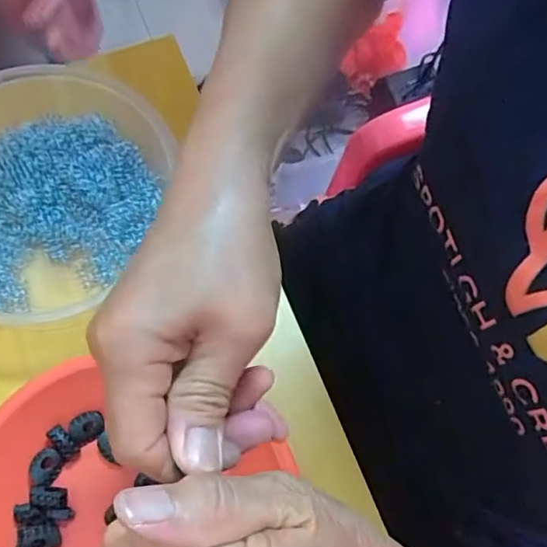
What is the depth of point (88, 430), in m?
0.33
